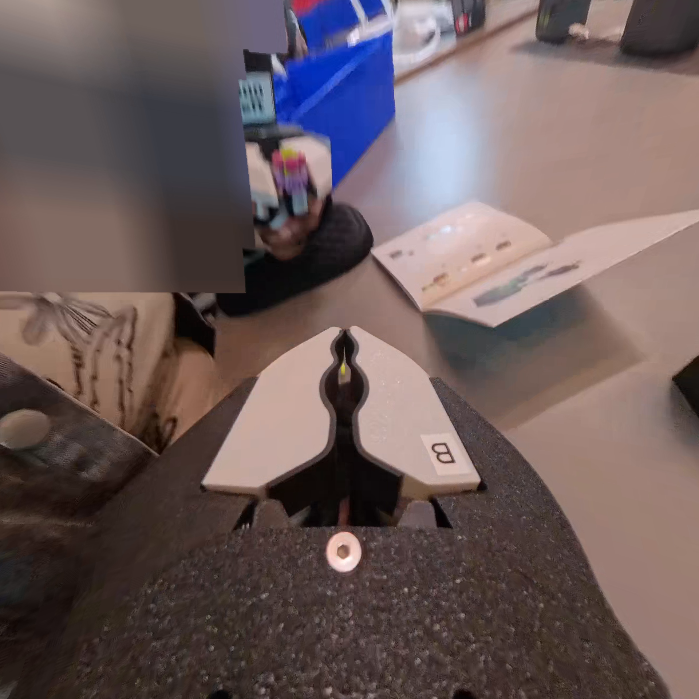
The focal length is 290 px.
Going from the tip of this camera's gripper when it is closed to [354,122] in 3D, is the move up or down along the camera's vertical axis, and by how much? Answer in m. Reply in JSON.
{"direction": "up", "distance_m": 0.309}

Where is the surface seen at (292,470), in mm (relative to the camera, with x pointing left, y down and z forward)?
(13, 28, 67)

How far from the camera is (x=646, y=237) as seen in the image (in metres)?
0.142

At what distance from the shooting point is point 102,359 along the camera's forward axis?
19.9 cm

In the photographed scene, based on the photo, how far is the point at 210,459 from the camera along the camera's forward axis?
6.9 cm

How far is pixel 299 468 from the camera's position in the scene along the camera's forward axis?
0.068m

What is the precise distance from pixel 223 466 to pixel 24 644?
0.180m

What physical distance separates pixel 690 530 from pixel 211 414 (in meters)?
0.196

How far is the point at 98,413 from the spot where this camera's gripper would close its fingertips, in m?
0.153

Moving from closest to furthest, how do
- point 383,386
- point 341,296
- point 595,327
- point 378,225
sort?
point 383,386 < point 595,327 < point 341,296 < point 378,225

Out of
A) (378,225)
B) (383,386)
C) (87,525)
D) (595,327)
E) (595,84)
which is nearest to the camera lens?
(383,386)

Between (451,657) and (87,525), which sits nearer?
(451,657)

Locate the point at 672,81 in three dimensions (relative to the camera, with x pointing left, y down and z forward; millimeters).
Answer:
(-341, -283, 310)

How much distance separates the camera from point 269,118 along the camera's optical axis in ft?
0.824

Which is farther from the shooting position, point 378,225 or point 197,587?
point 378,225

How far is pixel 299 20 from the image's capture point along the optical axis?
3.619 feet

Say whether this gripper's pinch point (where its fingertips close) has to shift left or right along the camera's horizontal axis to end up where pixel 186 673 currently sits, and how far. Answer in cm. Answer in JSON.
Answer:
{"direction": "left", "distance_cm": 1.9}

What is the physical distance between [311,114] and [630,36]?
40.7 cm

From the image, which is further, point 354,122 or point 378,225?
point 354,122

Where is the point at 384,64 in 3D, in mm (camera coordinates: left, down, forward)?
(-53, -425, 438)

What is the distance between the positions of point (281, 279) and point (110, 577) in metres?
0.269

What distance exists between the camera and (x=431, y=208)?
0.314 metres

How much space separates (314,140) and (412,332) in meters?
0.165

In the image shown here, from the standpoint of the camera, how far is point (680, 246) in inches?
7.82

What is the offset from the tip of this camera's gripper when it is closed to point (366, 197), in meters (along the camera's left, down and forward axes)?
(-0.023, -0.183, 0.225)

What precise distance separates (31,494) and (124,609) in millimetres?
143

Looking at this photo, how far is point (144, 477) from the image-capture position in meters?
0.065
